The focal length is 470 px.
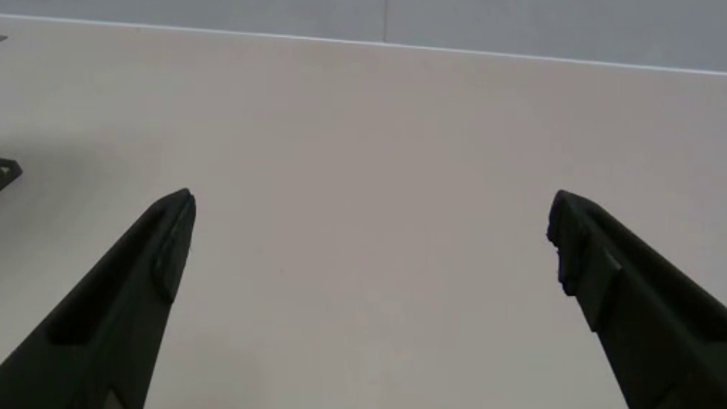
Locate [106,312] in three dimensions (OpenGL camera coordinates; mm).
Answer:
(-46, -19, -79)

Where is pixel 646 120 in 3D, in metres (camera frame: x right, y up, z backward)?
(0.309, 0.092, -0.523)

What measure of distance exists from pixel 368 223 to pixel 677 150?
1.092 feet

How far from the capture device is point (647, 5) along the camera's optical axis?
603mm

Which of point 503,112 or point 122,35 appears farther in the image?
point 122,35

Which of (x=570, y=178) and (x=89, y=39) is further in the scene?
(x=89, y=39)

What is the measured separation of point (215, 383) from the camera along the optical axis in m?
0.293

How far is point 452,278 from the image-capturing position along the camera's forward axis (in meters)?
0.359

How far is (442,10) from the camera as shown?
65.8cm

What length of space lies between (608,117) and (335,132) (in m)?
0.302

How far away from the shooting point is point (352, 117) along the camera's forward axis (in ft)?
1.699

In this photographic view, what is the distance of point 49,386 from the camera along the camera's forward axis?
0.063 metres

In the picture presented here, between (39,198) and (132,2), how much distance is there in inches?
17.62

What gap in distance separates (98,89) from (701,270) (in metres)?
0.664

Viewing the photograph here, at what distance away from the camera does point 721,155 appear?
1.576 ft

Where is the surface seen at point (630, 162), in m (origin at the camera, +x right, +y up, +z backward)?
(0.262, 0.041, -0.468)

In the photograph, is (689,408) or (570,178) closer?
(689,408)

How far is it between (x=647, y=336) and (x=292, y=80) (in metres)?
0.544

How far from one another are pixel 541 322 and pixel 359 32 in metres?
0.517

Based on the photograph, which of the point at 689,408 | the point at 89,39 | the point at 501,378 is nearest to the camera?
the point at 689,408

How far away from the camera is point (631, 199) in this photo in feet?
1.405

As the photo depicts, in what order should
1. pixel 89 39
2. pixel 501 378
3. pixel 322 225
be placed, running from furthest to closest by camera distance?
1. pixel 89 39
2. pixel 322 225
3. pixel 501 378

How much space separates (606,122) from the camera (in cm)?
51.9
